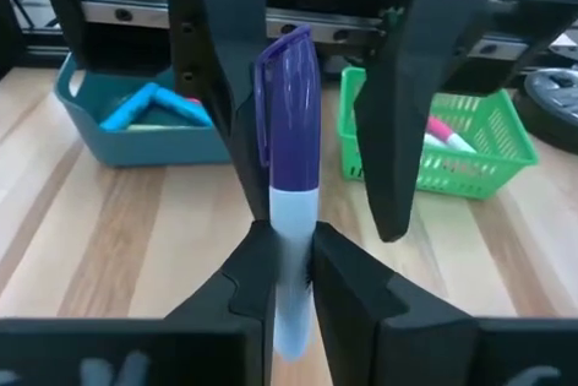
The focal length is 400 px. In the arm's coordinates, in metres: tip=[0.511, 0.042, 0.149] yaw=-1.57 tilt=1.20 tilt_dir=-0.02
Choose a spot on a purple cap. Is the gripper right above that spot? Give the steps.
Purple cap: at (288, 104)
Spot straight below the gripper: (293, 234)
Offset right in the image ≈ -0.005 m
Offset up in the image ≈ 0.008 m
Image right, in the arm's axes = (cos(yaw), sin(yaw)) = (cos(-1.57), sin(-1.57)) = (0.001, -1.000)
Image up, in the arm's axes = (-sin(yaw), cos(yaw)) = (1.000, 0.001)
Move = offset right × image right + offset up × image up = -0.005 × (0.001, -1.000) + 0.008 × (1.000, 0.001) = (0.008, 0.005) m
New position = tip + move = (0.511, 0.042) + (0.008, 0.005) = (0.519, 0.047) m
Length of the move = √(0.008² + 0.005²) = 0.009 m
Lined up (within 0.02 m)? 0.009 < 0.02, so yes
